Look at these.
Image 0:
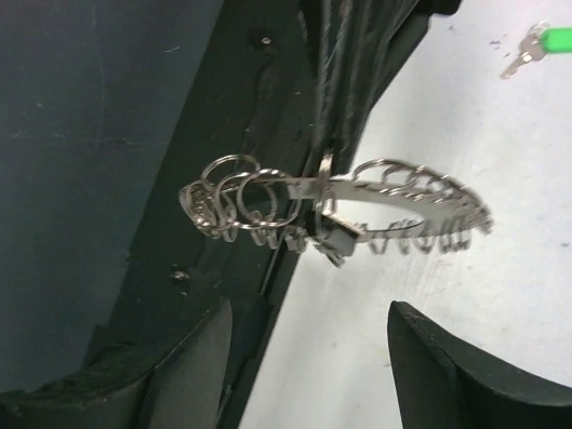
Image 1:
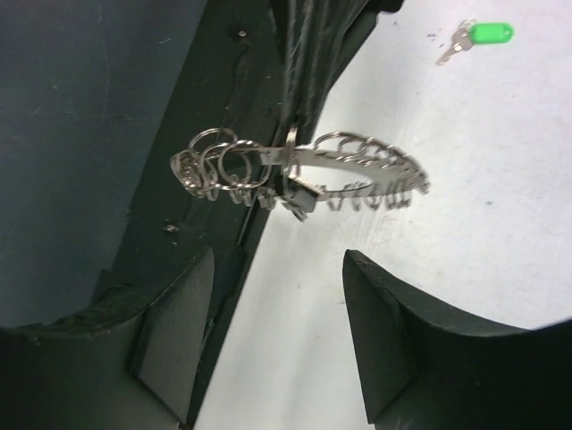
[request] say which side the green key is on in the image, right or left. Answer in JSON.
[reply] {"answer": "right"}
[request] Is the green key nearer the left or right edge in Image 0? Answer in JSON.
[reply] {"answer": "right"}
